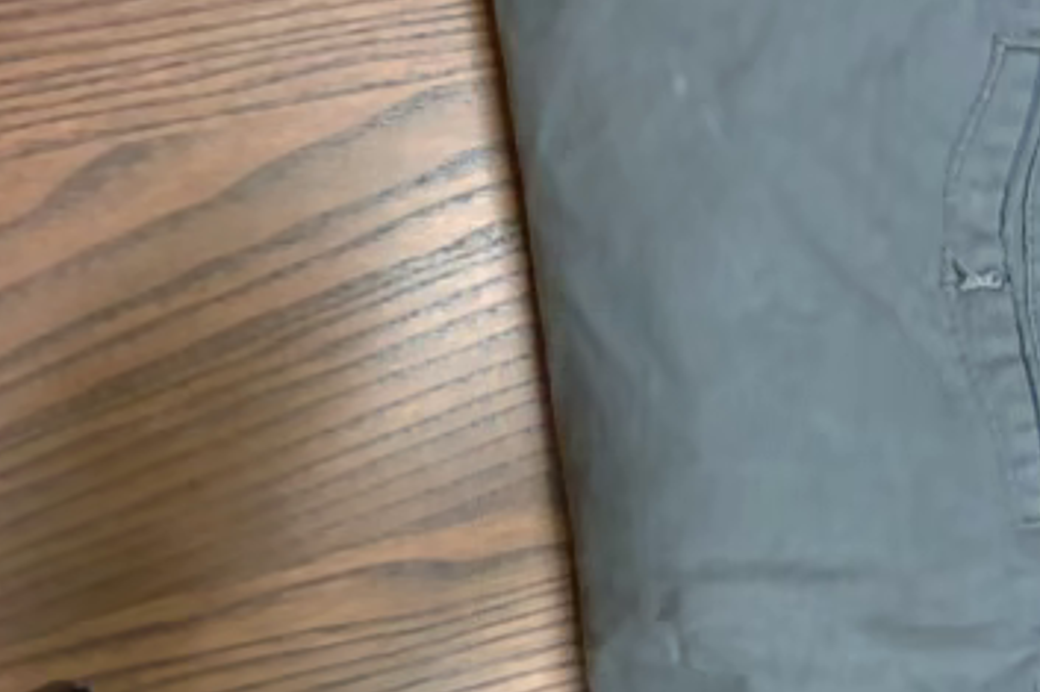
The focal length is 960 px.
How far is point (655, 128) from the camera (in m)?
0.253
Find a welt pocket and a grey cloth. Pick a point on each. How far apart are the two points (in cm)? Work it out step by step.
Welt pocket: pixel (1009, 122), depth ≈ 28.4 cm
Grey cloth: pixel (950, 119), depth ≈ 27.9 cm
Difference in the image plane ≈ 2.0 cm
Depth difference = 28.4 - 27.9 = 0.5 cm
Distance = √(difference in the image plane² + depth difference²) = √(2.0² + 0.5²) = 2.1 cm
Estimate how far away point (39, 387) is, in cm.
24.5
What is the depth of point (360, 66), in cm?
25.7
